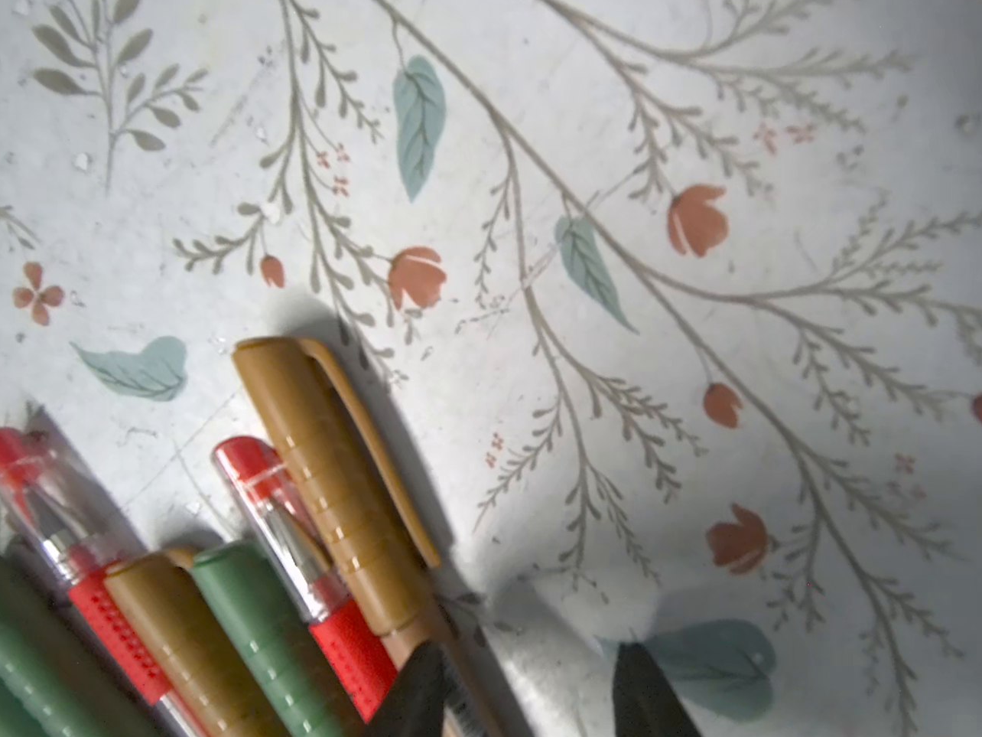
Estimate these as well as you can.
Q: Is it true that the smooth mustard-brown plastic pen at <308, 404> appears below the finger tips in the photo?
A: no
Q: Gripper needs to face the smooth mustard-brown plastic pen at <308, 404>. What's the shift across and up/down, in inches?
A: 1.7 left, 1.7 up
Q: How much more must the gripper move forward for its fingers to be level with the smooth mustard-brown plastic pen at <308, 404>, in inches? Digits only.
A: 0.8
